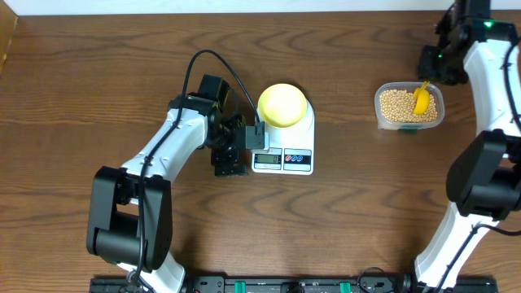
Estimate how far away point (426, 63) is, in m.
0.772
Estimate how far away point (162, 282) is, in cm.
60.6
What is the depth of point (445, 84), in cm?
79.1
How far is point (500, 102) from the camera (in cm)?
51.5
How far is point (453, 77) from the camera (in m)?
0.768
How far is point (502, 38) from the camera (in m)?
0.574
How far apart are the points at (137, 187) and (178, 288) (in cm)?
28.5
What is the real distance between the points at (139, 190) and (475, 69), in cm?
53.4
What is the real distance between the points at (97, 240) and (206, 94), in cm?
33.9
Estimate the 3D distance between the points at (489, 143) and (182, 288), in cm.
56.4
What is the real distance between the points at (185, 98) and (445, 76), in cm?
52.4
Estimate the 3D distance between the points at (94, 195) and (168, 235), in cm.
11.0
